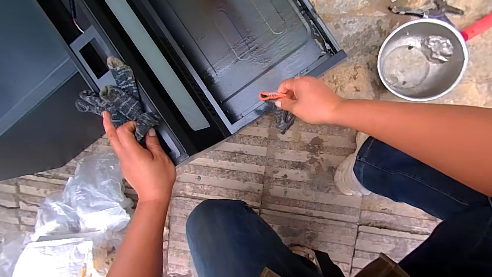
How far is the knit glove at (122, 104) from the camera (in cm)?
31.2
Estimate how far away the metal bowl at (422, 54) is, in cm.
55.4
